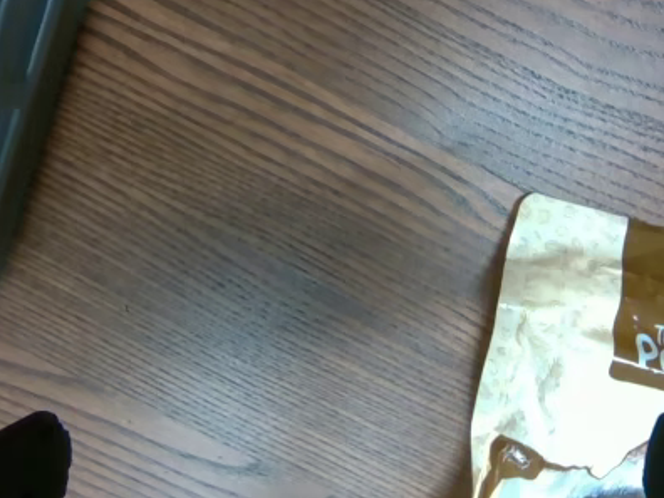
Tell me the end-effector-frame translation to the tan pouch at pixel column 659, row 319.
right by 11.9 cm, down by 4.1 cm, forward by 10.3 cm
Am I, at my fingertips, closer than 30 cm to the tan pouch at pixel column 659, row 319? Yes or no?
yes
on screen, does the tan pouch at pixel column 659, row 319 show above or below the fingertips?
above
